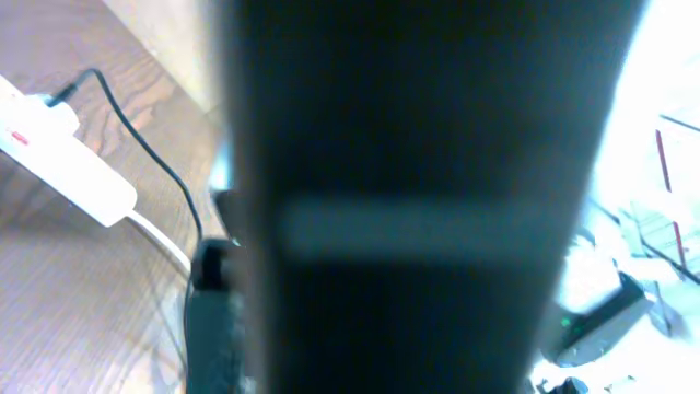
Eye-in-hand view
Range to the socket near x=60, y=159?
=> Roughly 15.2 inches.
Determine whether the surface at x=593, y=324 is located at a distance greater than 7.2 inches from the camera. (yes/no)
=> Yes.
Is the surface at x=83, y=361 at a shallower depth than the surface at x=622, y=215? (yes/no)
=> Yes.
